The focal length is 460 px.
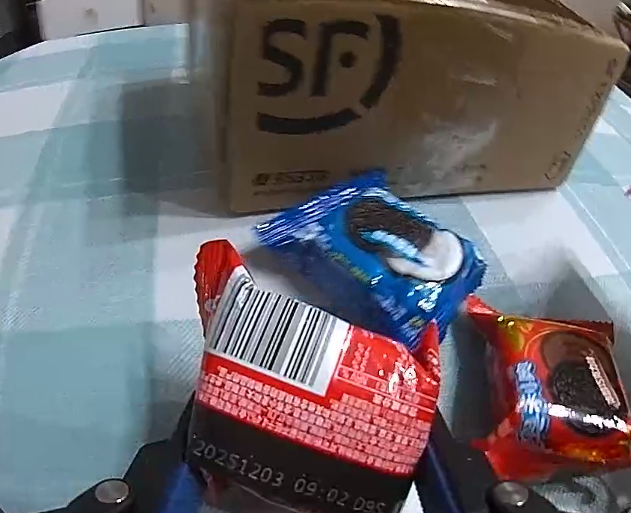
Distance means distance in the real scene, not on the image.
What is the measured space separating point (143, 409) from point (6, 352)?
0.071 meters

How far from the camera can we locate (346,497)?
87 mm

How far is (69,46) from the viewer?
397 mm

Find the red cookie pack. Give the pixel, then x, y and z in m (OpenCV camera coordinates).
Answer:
(318, 392), at (0.001, 0.027, 0.090)

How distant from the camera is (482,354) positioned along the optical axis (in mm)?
183

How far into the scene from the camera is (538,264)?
0.231 metres

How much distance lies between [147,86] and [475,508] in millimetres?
357

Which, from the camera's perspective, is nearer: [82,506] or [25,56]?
[82,506]

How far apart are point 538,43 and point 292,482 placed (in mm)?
198

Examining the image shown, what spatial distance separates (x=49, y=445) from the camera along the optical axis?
13.9 centimetres

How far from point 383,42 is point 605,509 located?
0.674ft

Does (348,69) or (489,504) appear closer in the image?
(489,504)

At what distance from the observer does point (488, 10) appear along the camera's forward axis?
0.158 m

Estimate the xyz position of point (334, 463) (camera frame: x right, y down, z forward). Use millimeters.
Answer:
(4, 42, 87)

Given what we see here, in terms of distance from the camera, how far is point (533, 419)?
13.3 cm

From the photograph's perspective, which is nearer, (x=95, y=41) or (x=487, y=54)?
(x=487, y=54)

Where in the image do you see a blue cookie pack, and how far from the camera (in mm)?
(386, 257), 178 mm

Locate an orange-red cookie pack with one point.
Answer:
(565, 399)

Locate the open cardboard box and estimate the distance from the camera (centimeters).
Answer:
(401, 78), 17.6 centimeters

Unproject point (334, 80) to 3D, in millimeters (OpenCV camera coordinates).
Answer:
(7, -69, 172)

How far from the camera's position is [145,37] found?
0.411m
